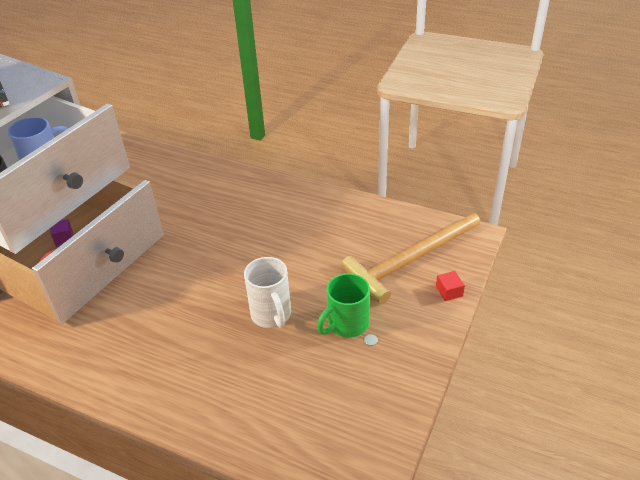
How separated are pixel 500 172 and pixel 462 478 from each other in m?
0.912

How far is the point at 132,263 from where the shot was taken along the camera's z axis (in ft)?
4.127

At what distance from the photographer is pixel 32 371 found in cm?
108.1

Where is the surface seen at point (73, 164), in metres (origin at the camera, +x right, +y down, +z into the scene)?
(-0.405, -0.124, 1.095)

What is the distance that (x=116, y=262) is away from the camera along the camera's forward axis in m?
1.159

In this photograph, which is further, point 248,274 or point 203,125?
point 203,125

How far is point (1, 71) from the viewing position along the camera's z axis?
3.930 feet

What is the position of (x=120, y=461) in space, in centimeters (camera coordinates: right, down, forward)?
(-48.8, 54.1, 162.9)

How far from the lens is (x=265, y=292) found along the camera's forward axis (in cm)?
106.9

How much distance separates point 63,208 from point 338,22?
8.362 ft

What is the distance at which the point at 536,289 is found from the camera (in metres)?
1.991

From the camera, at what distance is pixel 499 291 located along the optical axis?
78.38 inches

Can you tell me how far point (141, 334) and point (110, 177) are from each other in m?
0.283

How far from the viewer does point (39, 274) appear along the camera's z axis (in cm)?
105.4

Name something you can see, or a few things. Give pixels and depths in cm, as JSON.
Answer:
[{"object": "hammer", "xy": [406, 257], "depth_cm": 120.9}, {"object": "block", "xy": [61, 232], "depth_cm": 126.1}]

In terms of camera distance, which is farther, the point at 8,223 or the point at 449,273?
the point at 449,273

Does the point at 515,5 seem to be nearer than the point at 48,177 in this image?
No

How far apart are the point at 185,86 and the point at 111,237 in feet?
6.323
